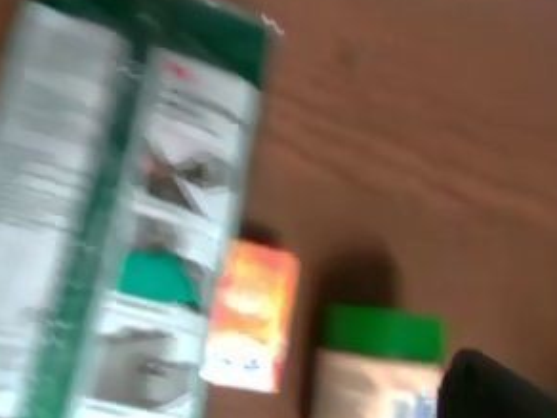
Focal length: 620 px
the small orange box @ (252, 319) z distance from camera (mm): 335
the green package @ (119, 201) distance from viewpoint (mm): 293
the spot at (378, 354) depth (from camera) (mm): 336
